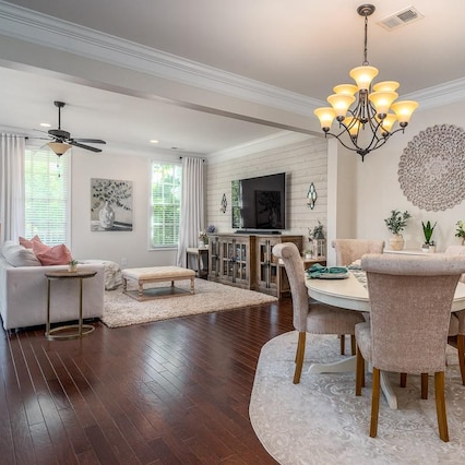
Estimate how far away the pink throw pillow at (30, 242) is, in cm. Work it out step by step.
Endpoints: (19, 243), (41, 241)
Actual size ≈ 29.0 cm
Size in pixels = sqrt((41 - 19)^2 + (243 - 241)^2) = 22 px
Focal length ≈ 370 px
Depth = focal length * actual size / size in pixels = 370 * 29.0 / 22 = 487.7 cm
